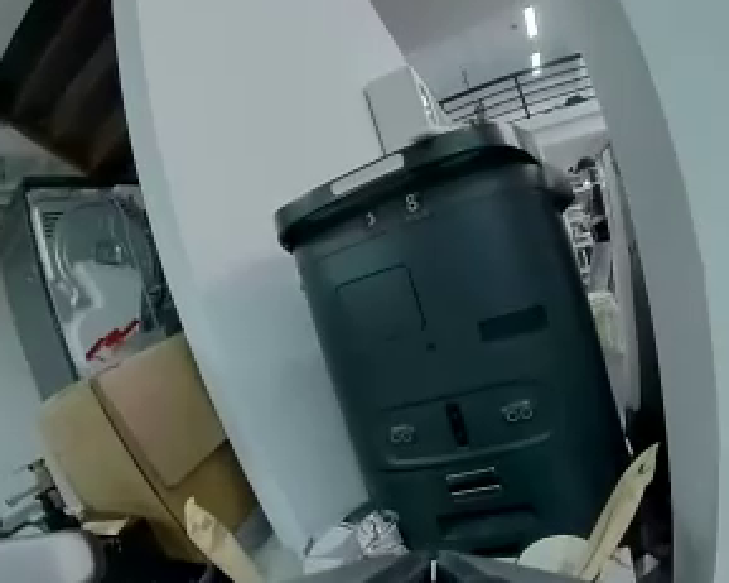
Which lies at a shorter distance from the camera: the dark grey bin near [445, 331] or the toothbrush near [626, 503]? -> the toothbrush
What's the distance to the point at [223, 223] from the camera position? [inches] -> 35.0 inches
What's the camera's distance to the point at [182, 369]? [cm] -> 79.6 centimeters
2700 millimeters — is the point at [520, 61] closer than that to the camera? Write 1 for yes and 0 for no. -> 0
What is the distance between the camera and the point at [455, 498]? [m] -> 0.658 meters
